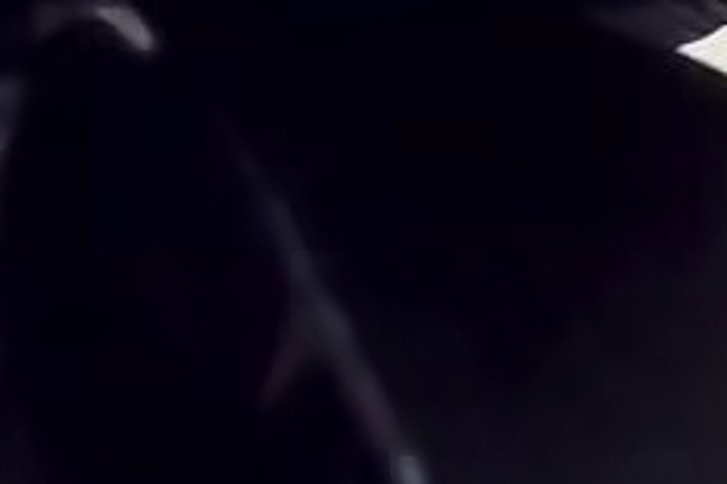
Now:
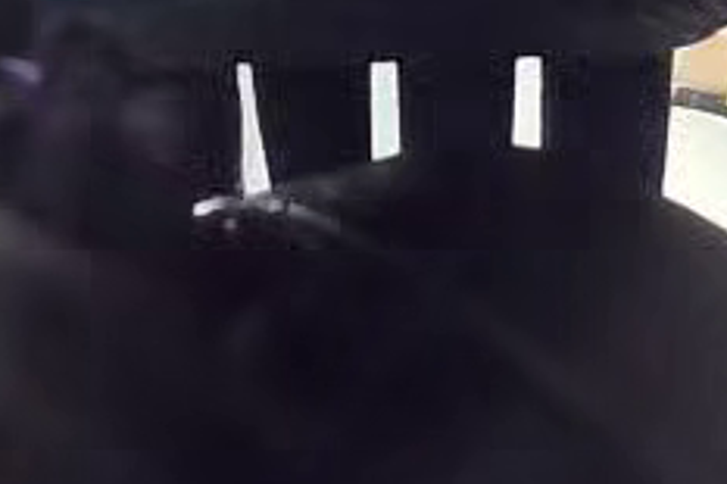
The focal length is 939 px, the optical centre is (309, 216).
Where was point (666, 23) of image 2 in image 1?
on the gripper
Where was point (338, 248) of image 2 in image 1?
moved
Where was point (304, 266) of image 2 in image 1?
moved
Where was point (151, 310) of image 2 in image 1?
moved
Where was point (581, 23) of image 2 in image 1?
on the gripper
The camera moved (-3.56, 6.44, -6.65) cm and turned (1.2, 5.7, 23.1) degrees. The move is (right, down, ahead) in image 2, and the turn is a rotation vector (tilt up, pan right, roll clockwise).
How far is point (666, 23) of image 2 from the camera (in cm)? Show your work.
In image 1: it moves with the camera, so can't triangulate
Depth ≈ 6.5 cm
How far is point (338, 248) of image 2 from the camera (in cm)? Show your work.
In image 1: it moved, so can't triangulate
Depth ≈ 7.3 cm
